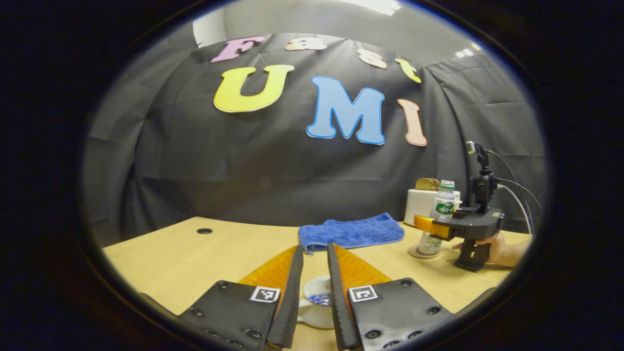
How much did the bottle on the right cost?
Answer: I can't tell its price from the photo.
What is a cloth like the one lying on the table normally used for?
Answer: It is normally used for wiping or drying things.
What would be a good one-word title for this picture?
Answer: Robotics
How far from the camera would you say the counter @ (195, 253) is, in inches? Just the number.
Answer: 9.9
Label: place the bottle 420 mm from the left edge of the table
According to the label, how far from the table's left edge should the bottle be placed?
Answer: 420 mm
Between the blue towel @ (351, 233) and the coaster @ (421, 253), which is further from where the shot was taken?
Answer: blue towel
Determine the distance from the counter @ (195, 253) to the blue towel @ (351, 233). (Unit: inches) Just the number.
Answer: 17.3
